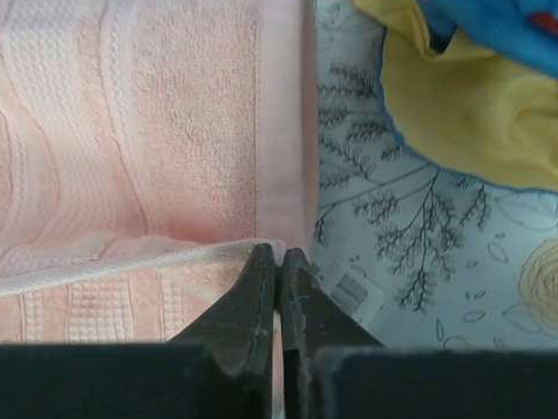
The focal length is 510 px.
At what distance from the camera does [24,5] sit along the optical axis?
7.55 inches

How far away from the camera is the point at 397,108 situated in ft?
0.594

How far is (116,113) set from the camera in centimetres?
18.3

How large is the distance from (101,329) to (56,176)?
0.063 meters

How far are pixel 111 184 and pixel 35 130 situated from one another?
38mm

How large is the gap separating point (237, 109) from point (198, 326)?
0.101 metres

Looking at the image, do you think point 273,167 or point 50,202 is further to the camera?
point 50,202

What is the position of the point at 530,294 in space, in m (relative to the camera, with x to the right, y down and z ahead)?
(0.101, 0.034, 0.204)

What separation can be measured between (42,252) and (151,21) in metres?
0.098

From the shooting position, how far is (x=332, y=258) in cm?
21.2

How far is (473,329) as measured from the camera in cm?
20.7

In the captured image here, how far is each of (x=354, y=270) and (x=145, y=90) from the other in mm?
108

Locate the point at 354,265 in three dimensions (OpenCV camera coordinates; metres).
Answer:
(0.032, 0.023, 0.212)

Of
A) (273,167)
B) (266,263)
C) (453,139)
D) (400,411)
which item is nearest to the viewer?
(400,411)

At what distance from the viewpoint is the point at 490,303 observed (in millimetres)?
206

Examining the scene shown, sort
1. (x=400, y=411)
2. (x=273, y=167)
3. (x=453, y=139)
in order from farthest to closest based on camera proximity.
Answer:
1. (x=453, y=139)
2. (x=273, y=167)
3. (x=400, y=411)

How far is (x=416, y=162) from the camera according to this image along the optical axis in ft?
0.679

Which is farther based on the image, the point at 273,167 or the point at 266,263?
the point at 273,167

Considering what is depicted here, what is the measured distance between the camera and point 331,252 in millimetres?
212

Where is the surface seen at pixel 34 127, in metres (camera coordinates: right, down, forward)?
(-0.096, -0.032, 0.198)

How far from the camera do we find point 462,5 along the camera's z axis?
0.154 meters

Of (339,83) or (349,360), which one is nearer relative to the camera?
(349,360)

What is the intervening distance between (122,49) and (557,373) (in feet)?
0.575
